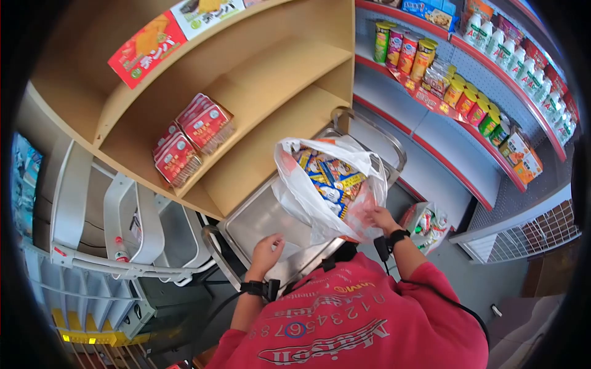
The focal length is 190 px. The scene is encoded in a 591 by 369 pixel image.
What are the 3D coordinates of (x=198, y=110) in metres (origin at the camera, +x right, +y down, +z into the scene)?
(-0.335, -0.235, 0.531)

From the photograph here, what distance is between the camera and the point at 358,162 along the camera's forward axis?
1.820 feet

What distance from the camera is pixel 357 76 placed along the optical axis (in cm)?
116.7

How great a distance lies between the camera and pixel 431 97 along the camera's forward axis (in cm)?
62.5

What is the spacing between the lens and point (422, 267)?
299 mm

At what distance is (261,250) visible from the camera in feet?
1.442

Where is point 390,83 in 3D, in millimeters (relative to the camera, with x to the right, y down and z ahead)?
(615, -661, 1040)

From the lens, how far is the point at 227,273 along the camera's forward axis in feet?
1.735

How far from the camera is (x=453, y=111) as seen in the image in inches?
22.57

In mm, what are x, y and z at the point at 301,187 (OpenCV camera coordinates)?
(8, 20, 618)

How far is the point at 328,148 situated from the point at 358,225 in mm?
301

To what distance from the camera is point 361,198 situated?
68.5 cm

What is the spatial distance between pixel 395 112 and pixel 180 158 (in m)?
1.085

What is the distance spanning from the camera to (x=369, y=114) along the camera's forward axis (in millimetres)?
1254

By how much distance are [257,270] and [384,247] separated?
335mm

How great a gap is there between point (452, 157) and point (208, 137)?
50.94 inches

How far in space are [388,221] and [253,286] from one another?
15.85 inches
